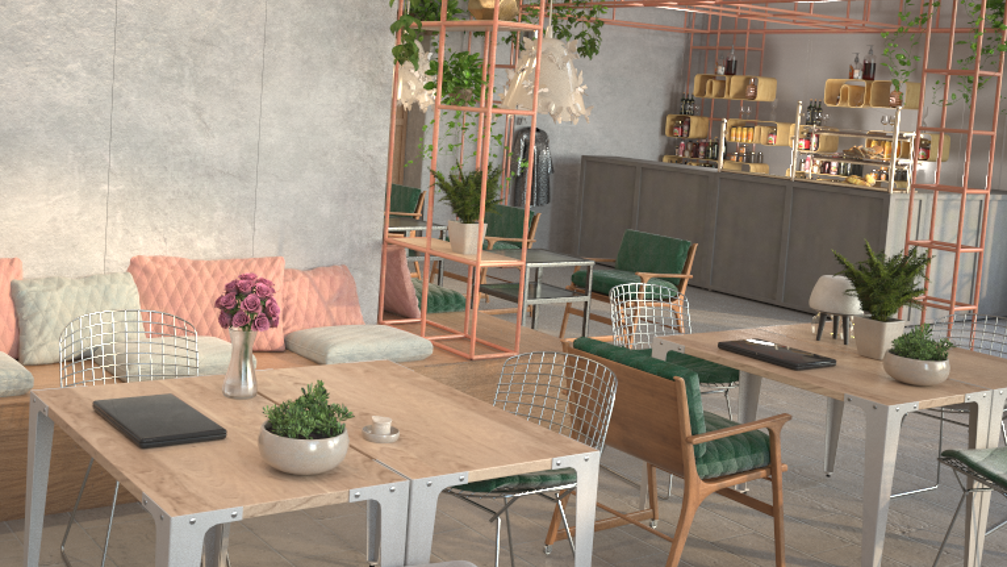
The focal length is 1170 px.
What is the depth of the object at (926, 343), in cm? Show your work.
Opposite edges: (898, 345), (954, 345)
Actual span: about 26.6 cm
Apparent span = 954 - 898 = 56 px
Depth = focal length * actual span / apparent span = 1170 * 26.6 / 56 = 555.8 cm
